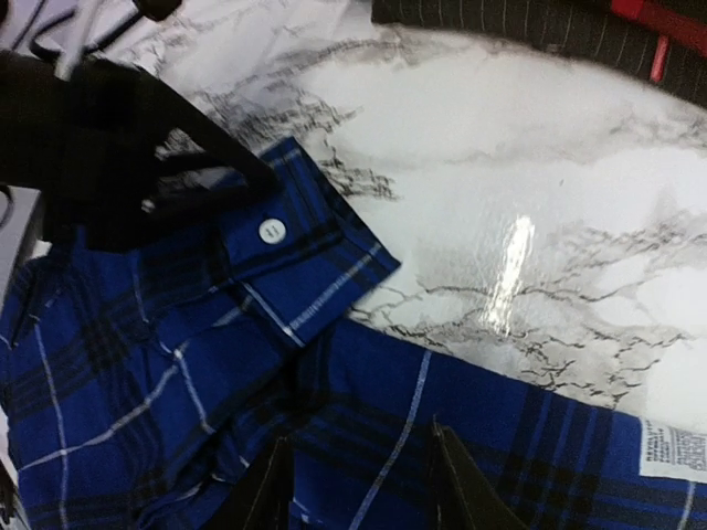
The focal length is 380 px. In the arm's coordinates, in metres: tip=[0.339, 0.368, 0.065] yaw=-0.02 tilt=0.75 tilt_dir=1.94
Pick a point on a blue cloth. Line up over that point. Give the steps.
Blue cloth: at (160, 361)
Going straight down, the gripper lands at: (392, 419)
Gap right in the image ≈ -0.112 m
Gap up in the image ≈ 0.020 m
Image right, in the arm's axes = (cos(yaw), sin(yaw)) = (cos(-0.02), sin(-0.02)) = (1.000, -0.020)
Image up, in the arm's axes = (-sin(yaw), cos(yaw)) = (0.020, 1.000)
Move = gap right * image right + gap up * image up = -0.112 * (1.000, -0.020) + 0.020 * (0.020, 1.000) = (-0.112, 0.022) m
Goal = tip + move = (0.339, 0.368) + (-0.112, 0.022) = (0.227, 0.390) m
Length of the move = sqrt((-0.112)^2 + 0.022^2) = 0.114 m
Lined up before moving (within 0.02 m)? 0.114 >= 0.02, so no
